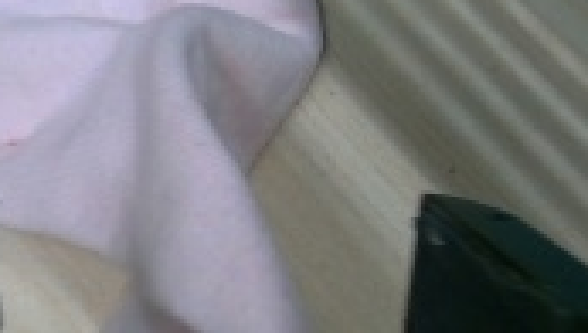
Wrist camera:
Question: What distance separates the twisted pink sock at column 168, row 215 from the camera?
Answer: 4.2 inches

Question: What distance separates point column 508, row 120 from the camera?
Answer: 6.2 inches

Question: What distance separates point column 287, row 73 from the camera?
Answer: 6.1 inches

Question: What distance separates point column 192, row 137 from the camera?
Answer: 4.3 inches

